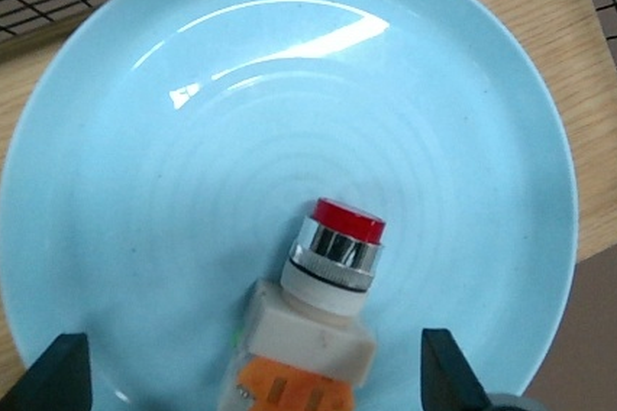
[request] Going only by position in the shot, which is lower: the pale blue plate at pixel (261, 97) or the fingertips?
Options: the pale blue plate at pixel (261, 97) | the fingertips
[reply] the fingertips
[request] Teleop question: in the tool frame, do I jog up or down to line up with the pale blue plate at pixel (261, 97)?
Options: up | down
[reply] up
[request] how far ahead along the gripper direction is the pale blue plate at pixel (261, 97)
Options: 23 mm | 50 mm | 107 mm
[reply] 23 mm
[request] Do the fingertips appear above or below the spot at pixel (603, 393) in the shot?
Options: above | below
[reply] above
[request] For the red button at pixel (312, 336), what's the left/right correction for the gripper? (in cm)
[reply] Right 1.5 cm.
